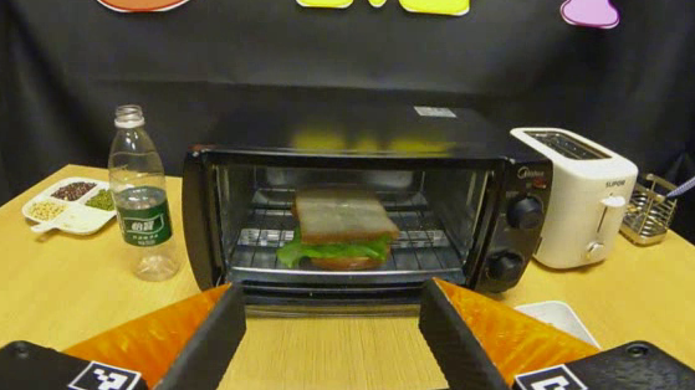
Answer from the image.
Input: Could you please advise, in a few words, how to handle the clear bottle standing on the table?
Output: Grip its body gently, keeping it upright.
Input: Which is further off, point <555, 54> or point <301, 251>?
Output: For point <555, 54> versus point <301, 251>, the deeper object is point <555, 54>.
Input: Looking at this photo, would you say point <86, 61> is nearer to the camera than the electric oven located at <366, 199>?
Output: No.
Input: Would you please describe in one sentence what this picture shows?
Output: A gripper with orange-lined fingers faces a black toaster oven holding a sandwich with lettuce, on a wooden table with a clear bottle, a white toaster and a divided dish nearby.
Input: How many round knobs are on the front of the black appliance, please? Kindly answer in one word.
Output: Two
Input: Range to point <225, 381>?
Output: Measured from the camera, point <225, 381> is 29.8 cm away.
